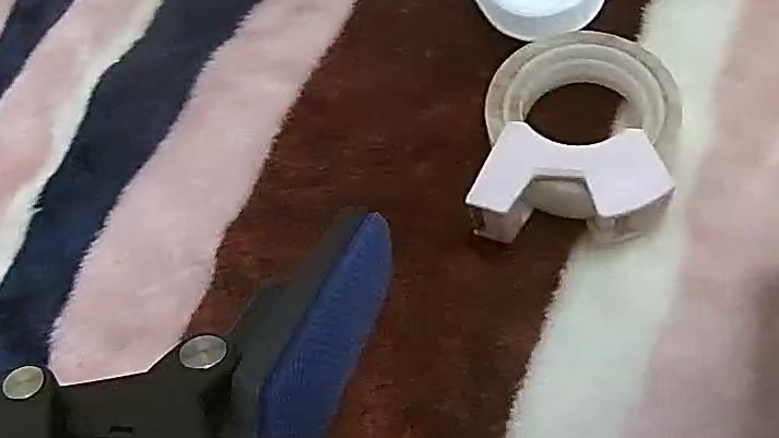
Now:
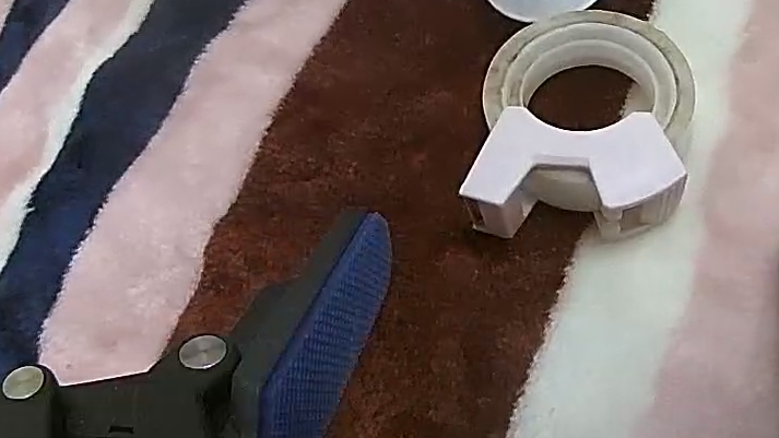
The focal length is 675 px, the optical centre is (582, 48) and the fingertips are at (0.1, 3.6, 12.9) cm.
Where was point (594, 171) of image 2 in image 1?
[589, 182]
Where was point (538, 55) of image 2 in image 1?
[536, 72]
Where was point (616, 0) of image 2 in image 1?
[608, 21]
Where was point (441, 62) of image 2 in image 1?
[442, 75]
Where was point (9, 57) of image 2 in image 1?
[10, 58]
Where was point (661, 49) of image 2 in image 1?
[650, 69]
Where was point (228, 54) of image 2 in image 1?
[234, 62]
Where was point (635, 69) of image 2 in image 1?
[626, 87]
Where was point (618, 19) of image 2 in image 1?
[610, 40]
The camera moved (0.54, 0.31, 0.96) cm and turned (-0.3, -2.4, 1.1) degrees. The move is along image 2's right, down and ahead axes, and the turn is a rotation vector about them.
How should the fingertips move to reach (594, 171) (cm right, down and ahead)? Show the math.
Match in image 1: (589, 182)
Lens distortion: small
With the camera's turn undone = (589, 182) rotated by (0.3, 2.4, -1.1) degrees = (620, 178)
Parallax in x = 620 - 594 = 26 px
Pixels from centre = 620 - 582 = 38 px
Depth = (focal length * move right - pixels from centre * move ahead) / parallax = (675 * 0.54 - 38 * 0.96) / 26 = (364.5 - 36.48) / 26 = 328.02 / 26 = 12.6 cm
Right of the camera = (x - centre x) * depth / focal length = (594 - 582) * 12.6 / 675 = 0.2 cm
Down from the camera = (y - centre y) * depth / focal length = (171 - 48) * 12.6 / 675 = 2.3 cm
From the fingertips = (right, down, depth) - fingertips = (0.2, 2.3, 12.6) - (0.1, 3.6, 12.9) = (0.1, -1.3, -0.3) cm
If I closed now, would that point be between the fingertips? maybe
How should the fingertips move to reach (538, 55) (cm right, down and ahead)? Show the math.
Match in image 1: (536, 72)
Lens distortion: small
With the camera's turn undone = (536, 72) rotated by (0.3, 2.4, -1.1) degrees = (565, 69)
Parallax in x = 565 - 538 = 27 px
Pixels from centre = 565 - 582 = -17 px
Depth = (focal length * move right - pixels from centre * move ahead) / parallax = (675 * 0.54 - (-17) * 0.96) / 27 = (364.5 - (-16.32)) / 27 = 380.82 / 27 = 14.1 cm
Right of the camera = (x - centre x) * depth / focal length = (538 - 582) * 14.1 / 675 = -0.9 cm
Down from the camera = (y - centre y) * depth / focal length = (55 - 48) * 14.1 / 675 = 0.1 cm
From the fingertips = (right, down, depth) - fingertips = (-0.9, 0.1, 14.1) - (0.1, 3.6, 12.9) = (-1.0, -3.5, 1.2) cm
If I closed now, would that point be between the fingertips? no
